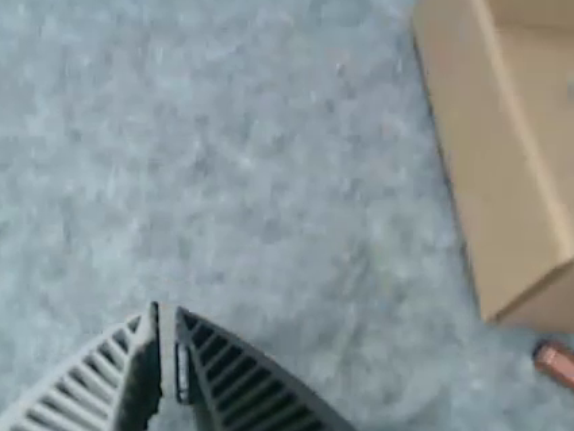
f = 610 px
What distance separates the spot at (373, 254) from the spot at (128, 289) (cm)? 8cm.
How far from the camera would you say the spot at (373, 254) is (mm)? 206mm.
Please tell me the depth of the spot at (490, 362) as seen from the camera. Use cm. 19cm.
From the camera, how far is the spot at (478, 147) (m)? 0.21m.
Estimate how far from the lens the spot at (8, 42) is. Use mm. 237mm.
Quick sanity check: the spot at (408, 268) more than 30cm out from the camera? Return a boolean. False
